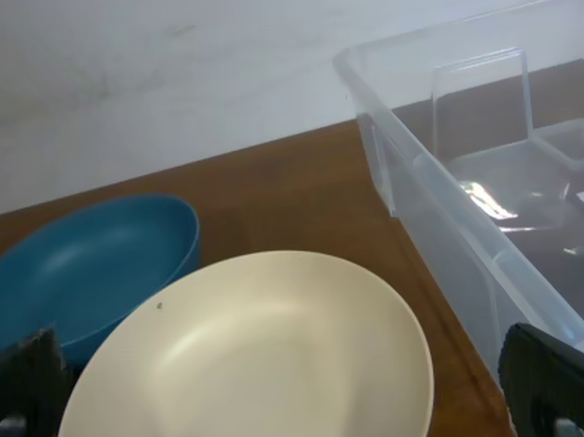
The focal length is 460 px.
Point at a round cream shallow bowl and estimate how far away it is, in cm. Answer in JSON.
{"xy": [265, 346], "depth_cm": 31.8}
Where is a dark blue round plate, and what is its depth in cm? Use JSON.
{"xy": [76, 274], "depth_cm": 44.8}
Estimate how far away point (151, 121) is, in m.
0.59
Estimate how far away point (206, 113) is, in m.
0.59
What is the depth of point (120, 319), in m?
0.32
